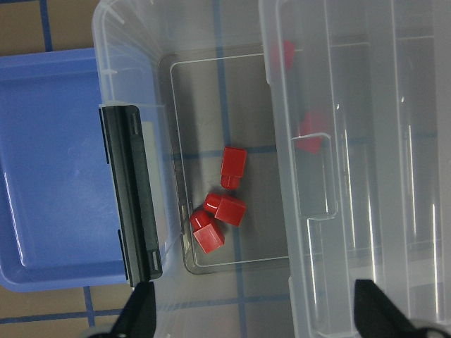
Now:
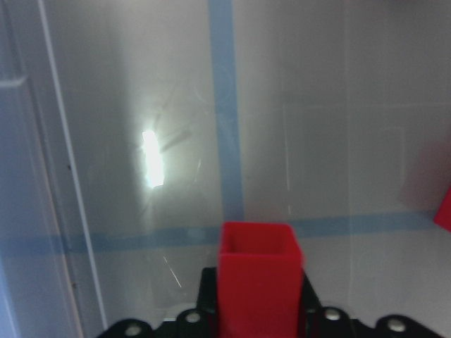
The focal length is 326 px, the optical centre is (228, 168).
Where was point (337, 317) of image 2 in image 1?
on the gripper
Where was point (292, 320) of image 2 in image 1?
on the gripper
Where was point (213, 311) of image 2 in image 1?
on the gripper
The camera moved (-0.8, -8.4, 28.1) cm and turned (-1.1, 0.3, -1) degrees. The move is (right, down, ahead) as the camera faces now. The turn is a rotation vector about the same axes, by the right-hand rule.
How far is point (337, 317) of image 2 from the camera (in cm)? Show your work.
Same point in image 1: it moves with the camera, so can't triangulate
Depth by eye ≈ 11.1 cm
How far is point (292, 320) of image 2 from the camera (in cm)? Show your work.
Same point in image 1: it moves with the camera, so can't triangulate
Depth by eye ≈ 12.4 cm
